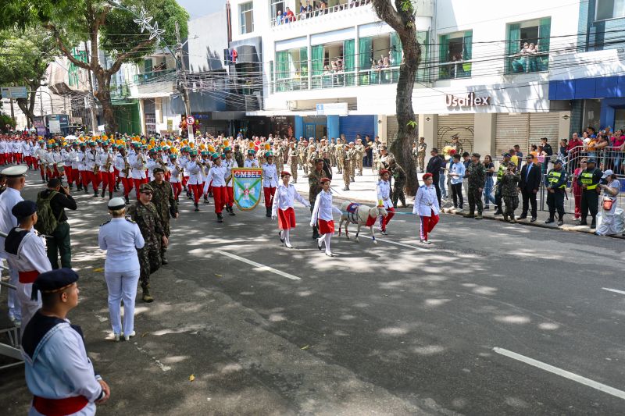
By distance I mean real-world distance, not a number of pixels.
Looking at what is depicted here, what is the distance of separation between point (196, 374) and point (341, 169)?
21651 mm

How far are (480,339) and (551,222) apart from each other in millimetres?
9043

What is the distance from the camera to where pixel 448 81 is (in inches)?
1049

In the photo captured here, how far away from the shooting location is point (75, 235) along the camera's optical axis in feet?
45.8

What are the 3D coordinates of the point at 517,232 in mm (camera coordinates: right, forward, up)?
(5119, 13828, -624)

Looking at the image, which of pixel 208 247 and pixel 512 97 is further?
pixel 512 97

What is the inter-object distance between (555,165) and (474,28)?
1269 centimetres

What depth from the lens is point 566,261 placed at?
35.5ft

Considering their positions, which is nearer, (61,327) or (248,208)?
(61,327)

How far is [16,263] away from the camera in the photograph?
274 inches

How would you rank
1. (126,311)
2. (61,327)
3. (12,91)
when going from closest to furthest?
(61,327), (126,311), (12,91)

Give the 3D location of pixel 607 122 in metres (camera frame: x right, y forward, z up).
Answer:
(10.86, 20.39, 3.13)

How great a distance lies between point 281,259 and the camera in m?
11.1

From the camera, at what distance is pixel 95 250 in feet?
40.4

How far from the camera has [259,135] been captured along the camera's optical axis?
138 ft

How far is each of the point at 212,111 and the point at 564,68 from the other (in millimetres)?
27173

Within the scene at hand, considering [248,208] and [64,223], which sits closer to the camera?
[64,223]

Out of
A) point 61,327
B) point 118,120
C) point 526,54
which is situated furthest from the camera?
point 118,120

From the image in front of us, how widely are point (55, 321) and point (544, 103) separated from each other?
22.8 m

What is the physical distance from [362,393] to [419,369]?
85cm

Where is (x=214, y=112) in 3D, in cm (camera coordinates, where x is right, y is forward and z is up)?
(-741, 4184, 726)

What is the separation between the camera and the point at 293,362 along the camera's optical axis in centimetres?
643

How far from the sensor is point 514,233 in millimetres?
13719
